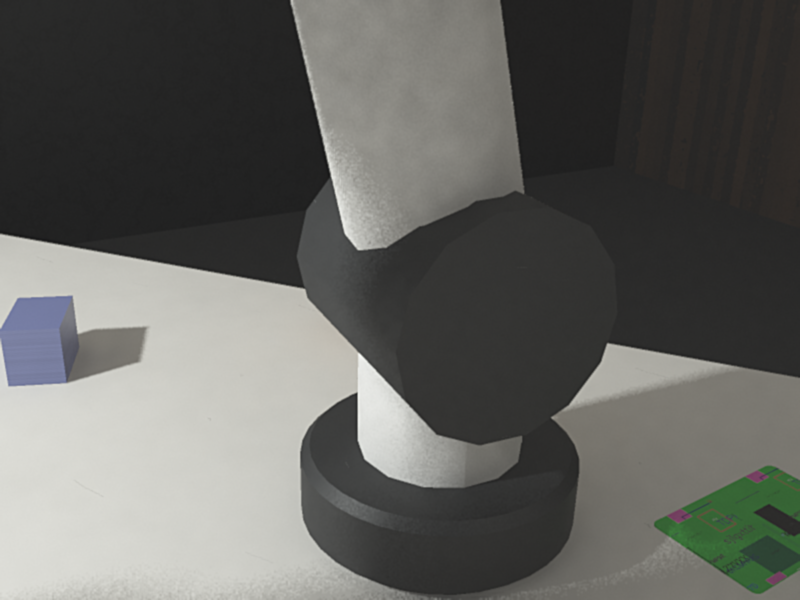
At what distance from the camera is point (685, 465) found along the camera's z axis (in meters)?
0.439

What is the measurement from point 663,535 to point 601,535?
2.7cm

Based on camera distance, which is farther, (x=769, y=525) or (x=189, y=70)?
(x=189, y=70)

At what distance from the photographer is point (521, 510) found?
0.345 meters

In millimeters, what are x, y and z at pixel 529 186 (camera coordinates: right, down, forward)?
(532, -466, 3702)

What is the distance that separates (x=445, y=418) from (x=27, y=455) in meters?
0.228

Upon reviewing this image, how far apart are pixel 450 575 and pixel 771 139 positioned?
3.334m

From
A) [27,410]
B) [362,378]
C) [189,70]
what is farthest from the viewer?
[189,70]

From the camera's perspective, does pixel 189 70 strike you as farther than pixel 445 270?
Yes

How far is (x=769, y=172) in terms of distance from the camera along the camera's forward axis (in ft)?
10.976

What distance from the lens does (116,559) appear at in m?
0.366

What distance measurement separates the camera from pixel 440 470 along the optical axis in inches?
13.94

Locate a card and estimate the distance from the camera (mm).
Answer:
[744, 528], 393 mm

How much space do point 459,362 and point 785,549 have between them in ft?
0.583

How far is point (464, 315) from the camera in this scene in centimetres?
30.7

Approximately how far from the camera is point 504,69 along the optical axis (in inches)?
12.05

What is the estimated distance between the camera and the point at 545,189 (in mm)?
3667

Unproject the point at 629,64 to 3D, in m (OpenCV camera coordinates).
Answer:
(0.981, -1.007, 3.854)
